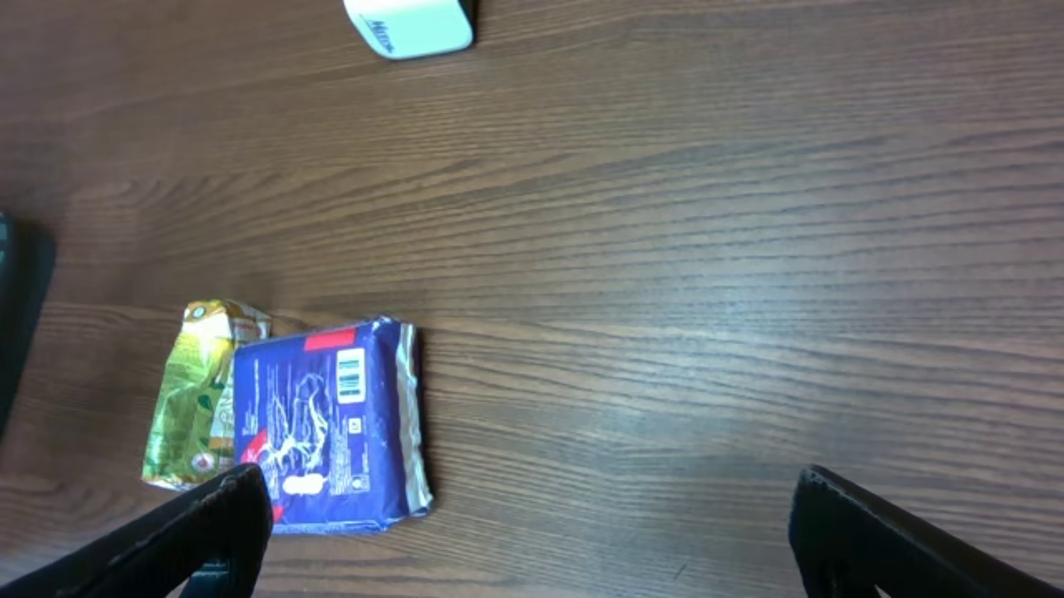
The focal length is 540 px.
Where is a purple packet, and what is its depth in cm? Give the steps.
Location: (323, 382)
Edges: (319, 332), (339, 532)
Apparent size = √((339 − 319)² + (532 − 332)²) = 201 px
Physical size ≈ 12.4 cm
Depth = focal length × physical size / apparent size = 540 × 12.4 / 201 = 33.3 cm
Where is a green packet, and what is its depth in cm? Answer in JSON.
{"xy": [190, 437], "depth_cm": 38.7}
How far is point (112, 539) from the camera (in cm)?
6.6
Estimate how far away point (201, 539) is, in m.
0.08
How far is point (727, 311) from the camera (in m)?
0.33
